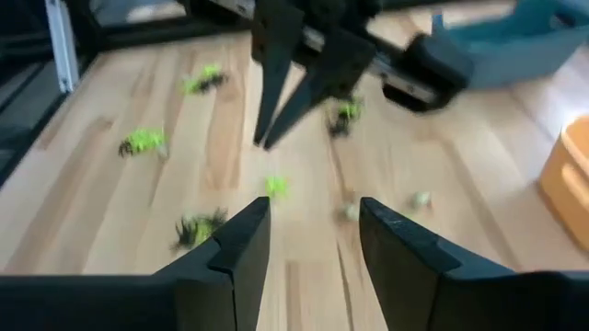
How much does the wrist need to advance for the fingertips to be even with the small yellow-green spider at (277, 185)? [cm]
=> 17.0 cm
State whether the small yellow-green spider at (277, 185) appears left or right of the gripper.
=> Left
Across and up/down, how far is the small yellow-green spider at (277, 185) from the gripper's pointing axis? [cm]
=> Left by 2.6 cm, then down by 6.8 cm
